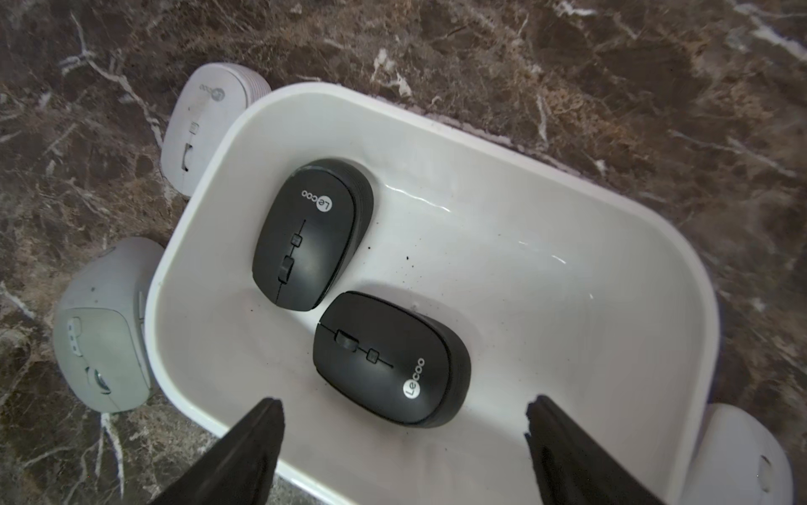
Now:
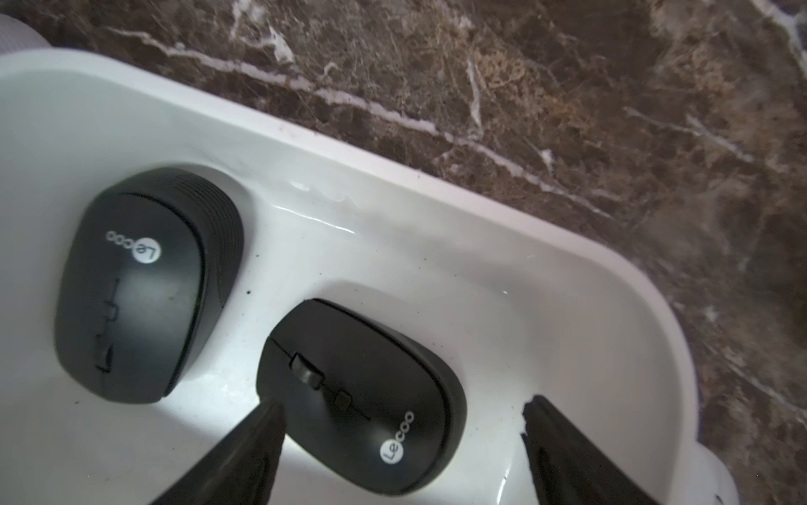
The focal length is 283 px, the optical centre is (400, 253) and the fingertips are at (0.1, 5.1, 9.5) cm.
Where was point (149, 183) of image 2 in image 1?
[325, 165]
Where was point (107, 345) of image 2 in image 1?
[290, 264]
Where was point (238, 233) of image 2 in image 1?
[371, 203]
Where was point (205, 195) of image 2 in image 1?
[355, 176]
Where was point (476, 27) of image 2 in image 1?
[544, 72]
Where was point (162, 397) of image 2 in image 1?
[311, 308]
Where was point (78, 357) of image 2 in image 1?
[267, 272]
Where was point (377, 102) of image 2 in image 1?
[468, 123]
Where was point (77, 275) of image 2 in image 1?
[280, 216]
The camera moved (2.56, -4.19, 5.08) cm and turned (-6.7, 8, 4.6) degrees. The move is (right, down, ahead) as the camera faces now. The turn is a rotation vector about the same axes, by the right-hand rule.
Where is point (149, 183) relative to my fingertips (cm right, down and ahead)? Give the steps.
Same point in image 1: (325, 165)
Lens distortion: small
Corrected for the turn = (325, 165) rotated by (6.7, -8, -4.6) degrees = (267, 130)
Disparity in x = 267 - 149 = 118 px
Pixels from centre = 267 - 400 = -133 px
Depth = (focal length * move right - pixels from centre * move ahead) / disparity = (283 * 2.56 - (-133) * 5.08) / 118 = (724.48 - (-675.64)) / 118 = 1400.12 / 118 = 11.9 cm
Right of the camera ~ -10.6 cm
Down from the camera ~ -2.7 cm
Offset = (right, down, depth) - fingertips = (-10.6, -2.7, 11.9) - (0.1, 5.1, 9.5) = (-10.7, -7.8, 2.4) cm
Is that point where the fingertips would close? no
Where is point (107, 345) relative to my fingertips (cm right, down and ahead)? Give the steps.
Same point in image 1: (290, 264)
Lens distortion: small
Corrected for the turn = (290, 264) rotated by (6.7, -8, -4.6) degrees = (242, 242)
Disparity in x = 242 - 107 = 135 px
Pixels from centre = 242 - 400 = -158 px
Depth = (focal length * move right - pixels from centre * move ahead) / disparity = (283 * 2.56 - (-158) * 5.08) / 135 = (724.48 - (-802.64)) / 135 = 1527.12 / 135 = 11.3 cm
Right of the camera ~ -11.7 cm
Down from the camera ~ 3.4 cm
Offset = (right, down, depth) - fingertips = (-11.7, 3.4, 11.3) - (0.1, 5.1, 9.5) = (-11.8, -1.7, 1.8) cm
Is that point where the fingertips would close? no
